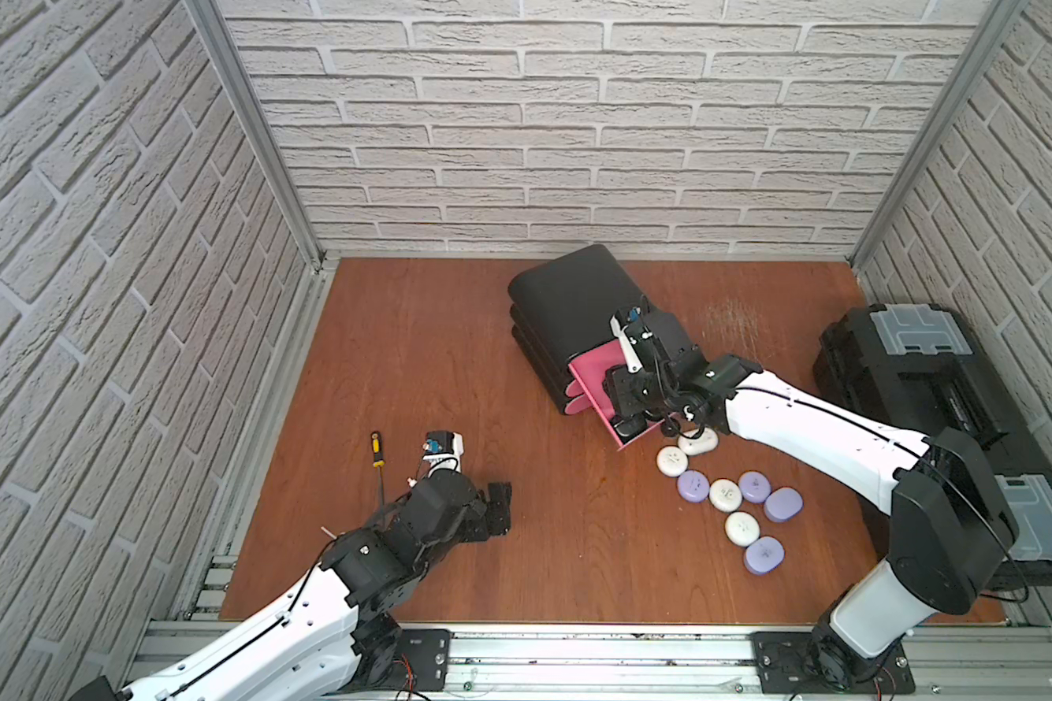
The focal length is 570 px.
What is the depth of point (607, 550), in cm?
85.2
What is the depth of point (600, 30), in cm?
89.7
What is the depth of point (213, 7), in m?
0.854
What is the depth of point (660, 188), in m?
1.135
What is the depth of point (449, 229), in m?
1.217
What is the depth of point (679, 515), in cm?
88.4
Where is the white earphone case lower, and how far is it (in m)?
(741, 528), 0.853 m
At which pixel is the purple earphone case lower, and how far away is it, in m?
(763, 554), 0.826 m
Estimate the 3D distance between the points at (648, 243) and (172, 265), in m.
0.865
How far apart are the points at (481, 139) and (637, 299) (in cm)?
41.5
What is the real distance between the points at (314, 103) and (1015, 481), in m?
1.200
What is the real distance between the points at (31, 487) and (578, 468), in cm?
67.5
